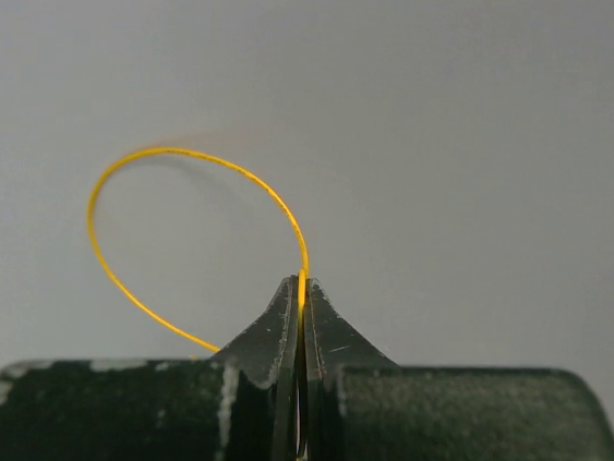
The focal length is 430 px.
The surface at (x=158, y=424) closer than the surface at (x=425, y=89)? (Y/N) Y
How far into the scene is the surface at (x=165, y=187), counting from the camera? about 20.6cm
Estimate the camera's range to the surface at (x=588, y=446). about 2.9cm
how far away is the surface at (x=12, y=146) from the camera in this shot about 19.1cm
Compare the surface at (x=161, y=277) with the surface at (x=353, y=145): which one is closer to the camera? the surface at (x=353, y=145)
